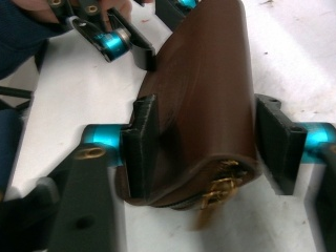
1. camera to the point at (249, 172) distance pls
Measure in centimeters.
8.3 centimeters.
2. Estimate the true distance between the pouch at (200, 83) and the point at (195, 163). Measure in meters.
0.034 meters.
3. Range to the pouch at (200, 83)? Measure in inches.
3.7 inches.
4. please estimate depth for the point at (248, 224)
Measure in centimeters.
10.4 centimeters.
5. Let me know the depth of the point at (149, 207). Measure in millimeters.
129 millimeters.
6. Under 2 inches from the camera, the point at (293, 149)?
Nope.
